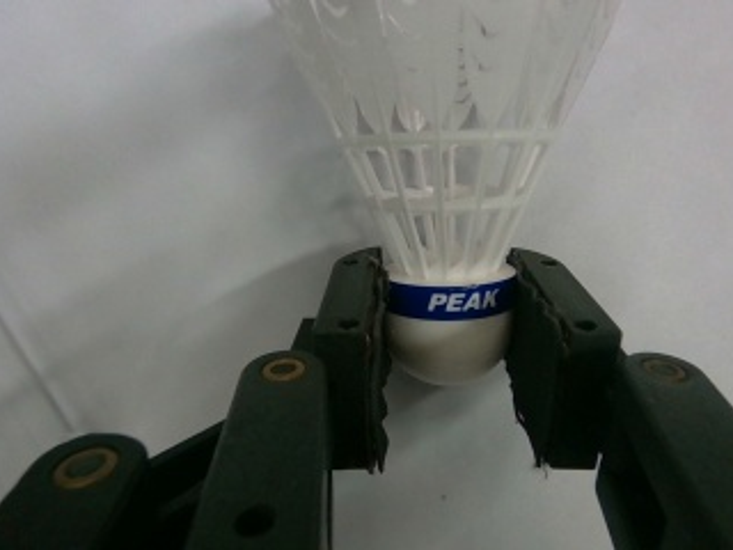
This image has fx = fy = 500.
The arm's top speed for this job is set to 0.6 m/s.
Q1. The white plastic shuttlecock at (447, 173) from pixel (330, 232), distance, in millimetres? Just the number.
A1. 46

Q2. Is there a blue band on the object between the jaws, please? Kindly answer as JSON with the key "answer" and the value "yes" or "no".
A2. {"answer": "yes"}

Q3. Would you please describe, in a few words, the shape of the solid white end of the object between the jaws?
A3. Rounded, like a dome

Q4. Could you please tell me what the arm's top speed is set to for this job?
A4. The arm's top speed is set to 0.6 m/s.

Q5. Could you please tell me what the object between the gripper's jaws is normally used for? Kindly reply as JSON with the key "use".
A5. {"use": "playing badminton"}

